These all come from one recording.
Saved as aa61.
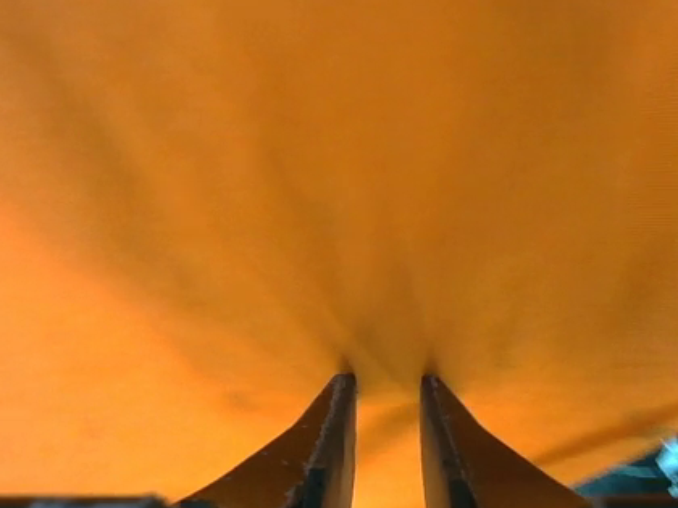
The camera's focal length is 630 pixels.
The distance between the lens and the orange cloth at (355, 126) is 11.7cm.
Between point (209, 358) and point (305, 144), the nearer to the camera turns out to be point (305, 144).
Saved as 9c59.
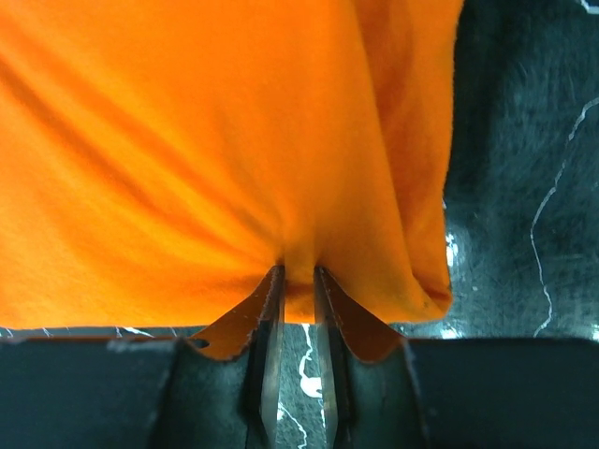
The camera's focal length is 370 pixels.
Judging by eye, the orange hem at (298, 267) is 14.2cm from the camera.
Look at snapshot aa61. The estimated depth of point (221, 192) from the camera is 12.6cm.
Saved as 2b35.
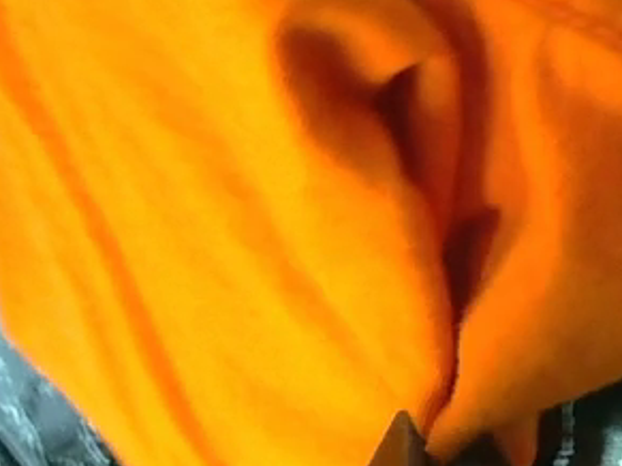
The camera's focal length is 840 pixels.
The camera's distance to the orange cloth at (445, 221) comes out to 11.9cm.
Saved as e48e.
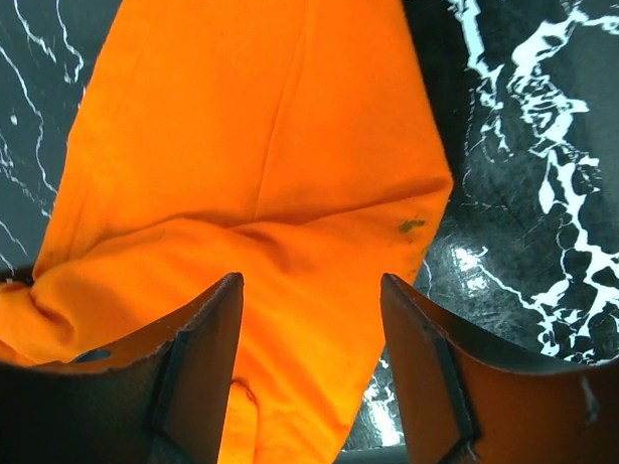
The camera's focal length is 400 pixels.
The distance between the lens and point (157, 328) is 9.4cm.
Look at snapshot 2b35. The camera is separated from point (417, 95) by 11.4cm.
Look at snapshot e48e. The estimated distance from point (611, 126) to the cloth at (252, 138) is 17.0cm.
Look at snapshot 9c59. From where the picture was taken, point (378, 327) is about 8.6cm away.
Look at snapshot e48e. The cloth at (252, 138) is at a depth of 21.1cm.
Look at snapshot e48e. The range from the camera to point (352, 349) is 22.1cm.
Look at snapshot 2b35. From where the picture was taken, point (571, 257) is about 9.5cm away.
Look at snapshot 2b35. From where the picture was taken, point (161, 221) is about 18.9cm away.
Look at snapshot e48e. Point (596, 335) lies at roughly 20.5cm from the camera.
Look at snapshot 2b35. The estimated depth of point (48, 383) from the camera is 47.5cm.
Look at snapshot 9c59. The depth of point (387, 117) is 11.4cm.
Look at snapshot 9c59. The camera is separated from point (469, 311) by 14.3cm.
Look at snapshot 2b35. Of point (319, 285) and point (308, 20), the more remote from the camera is point (319, 285).
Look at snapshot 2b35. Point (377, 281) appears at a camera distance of 12.2cm.
